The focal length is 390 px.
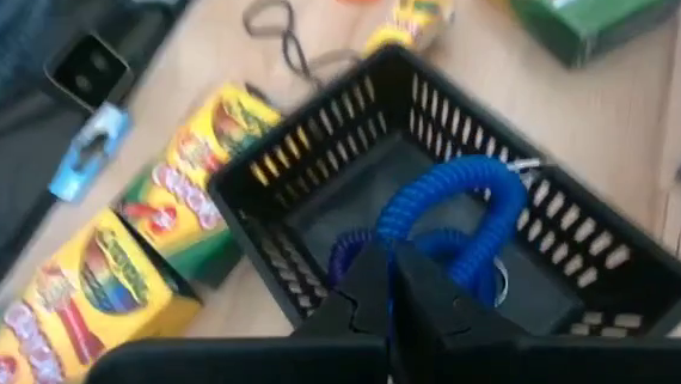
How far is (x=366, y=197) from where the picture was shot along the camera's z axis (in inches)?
8.30

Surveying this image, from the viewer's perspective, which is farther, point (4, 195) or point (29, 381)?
point (4, 195)

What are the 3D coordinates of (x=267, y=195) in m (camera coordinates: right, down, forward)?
(-0.037, 0.002, 0.196)

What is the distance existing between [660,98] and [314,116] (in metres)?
0.182

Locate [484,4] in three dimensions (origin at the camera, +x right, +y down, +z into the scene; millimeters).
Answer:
(95, -123, 249)

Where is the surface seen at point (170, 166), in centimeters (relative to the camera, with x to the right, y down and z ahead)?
(-9.5, -1.4, 21.9)

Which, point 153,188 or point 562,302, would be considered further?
point 153,188

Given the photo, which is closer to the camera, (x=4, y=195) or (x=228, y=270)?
(x=228, y=270)

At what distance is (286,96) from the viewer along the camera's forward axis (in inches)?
10.08

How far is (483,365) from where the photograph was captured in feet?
0.152

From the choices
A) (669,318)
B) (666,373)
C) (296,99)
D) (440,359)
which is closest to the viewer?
(666,373)

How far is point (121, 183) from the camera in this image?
25.9cm

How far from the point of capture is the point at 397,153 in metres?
0.218

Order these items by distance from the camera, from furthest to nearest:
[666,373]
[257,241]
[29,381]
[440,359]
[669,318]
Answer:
[29,381] → [257,241] → [669,318] → [440,359] → [666,373]

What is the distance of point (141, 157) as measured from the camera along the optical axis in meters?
0.264

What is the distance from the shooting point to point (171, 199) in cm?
21.0

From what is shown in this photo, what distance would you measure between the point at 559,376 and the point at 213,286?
195 millimetres

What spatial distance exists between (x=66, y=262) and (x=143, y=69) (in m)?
0.158

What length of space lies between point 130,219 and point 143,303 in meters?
0.048

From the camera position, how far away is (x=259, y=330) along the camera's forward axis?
7.76 inches

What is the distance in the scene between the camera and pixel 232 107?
0.228 meters

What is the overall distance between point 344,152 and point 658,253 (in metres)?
0.142
